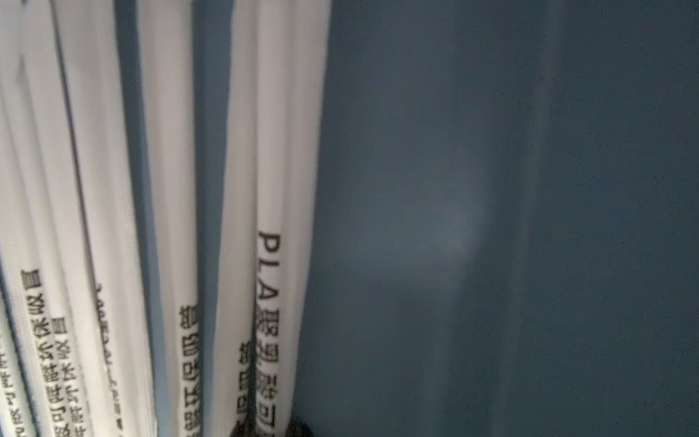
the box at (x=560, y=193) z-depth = 7.3cm
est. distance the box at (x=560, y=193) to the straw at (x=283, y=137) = 5.2cm
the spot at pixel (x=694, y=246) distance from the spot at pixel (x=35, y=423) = 17.5cm
